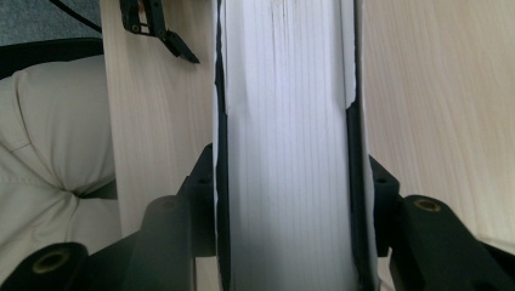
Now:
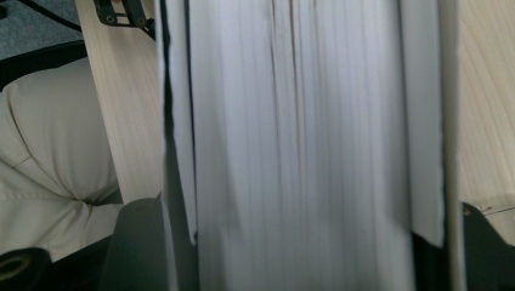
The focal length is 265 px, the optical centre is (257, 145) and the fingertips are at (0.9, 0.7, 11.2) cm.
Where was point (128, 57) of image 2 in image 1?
[142, 64]
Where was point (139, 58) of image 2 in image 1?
[151, 65]
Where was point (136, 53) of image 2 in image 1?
[150, 61]
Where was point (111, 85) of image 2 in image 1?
[123, 88]
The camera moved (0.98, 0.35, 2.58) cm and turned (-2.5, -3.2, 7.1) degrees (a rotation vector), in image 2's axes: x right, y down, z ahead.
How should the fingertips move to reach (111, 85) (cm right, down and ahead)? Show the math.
Same point in image 1: (123, 88)
Lens distortion: small
Without the rotation = (123, 88) rotated by (2.5, 3.2, -7.1) degrees = (133, 93)
Shift in x = 133 - 111 = 22 px
Pixels from centre = 133 - 257 = -124 px
Depth = (focal length · move right - pixels from centre · move ahead) / shift = (265 · 0.98 - (-124) · 2.58) / 22 = (259.7 - (-319.92)) / 22 = 579.62 / 22 = 26.3 cm
Right of the camera ≈ -14.6 cm
Down from the camera ≈ -6.0 cm
Offset = (right, down, depth) - fingertips = (-14.6, -6.0, 26.3) - (0.9, 0.7, 11.2) = (-15.5, -6.7, 15.1) cm
If I closed now, would that point be between the fingertips? no
